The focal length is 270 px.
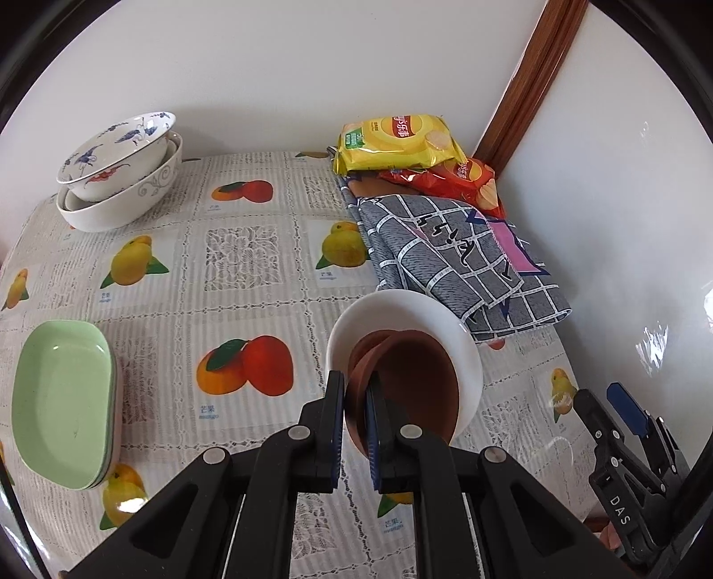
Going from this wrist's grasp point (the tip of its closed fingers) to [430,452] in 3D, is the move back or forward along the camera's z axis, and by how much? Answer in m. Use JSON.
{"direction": "back", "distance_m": 0.064}

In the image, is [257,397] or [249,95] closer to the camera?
[257,397]

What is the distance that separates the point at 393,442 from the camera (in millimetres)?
72

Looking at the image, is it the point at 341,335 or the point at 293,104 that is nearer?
the point at 341,335

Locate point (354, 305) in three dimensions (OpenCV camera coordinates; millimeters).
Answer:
(2, -3, 195)

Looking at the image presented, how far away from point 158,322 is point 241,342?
87 millimetres

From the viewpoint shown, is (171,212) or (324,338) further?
(171,212)

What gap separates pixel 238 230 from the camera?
276 millimetres

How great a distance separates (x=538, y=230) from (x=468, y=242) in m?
0.283

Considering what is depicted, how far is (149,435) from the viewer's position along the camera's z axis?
0.160 metres

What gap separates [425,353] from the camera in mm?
134

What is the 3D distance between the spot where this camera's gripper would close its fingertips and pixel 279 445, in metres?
0.065

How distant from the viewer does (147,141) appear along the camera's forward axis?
0.257m

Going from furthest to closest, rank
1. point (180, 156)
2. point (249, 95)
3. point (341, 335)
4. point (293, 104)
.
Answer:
point (293, 104), point (249, 95), point (180, 156), point (341, 335)

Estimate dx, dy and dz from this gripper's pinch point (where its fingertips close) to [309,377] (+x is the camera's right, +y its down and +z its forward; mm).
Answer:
(-35, 21, 92)

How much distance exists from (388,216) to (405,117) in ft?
0.663

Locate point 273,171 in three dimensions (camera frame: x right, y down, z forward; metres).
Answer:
(-0.116, -0.204, 0.356)

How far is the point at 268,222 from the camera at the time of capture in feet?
0.945

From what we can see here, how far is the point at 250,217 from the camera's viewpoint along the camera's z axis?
0.951 feet

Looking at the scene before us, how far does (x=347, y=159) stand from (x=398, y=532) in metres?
0.426

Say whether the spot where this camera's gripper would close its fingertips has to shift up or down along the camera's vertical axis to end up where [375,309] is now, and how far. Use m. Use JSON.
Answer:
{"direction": "up", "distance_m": 0.035}

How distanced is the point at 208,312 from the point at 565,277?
575 millimetres

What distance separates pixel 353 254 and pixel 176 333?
7.98 inches

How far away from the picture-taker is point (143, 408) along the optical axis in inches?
6.63

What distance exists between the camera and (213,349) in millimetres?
212

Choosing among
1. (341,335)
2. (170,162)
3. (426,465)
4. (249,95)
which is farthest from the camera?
(249,95)

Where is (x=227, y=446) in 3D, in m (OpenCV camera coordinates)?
(-0.095, 0.105, 0.176)
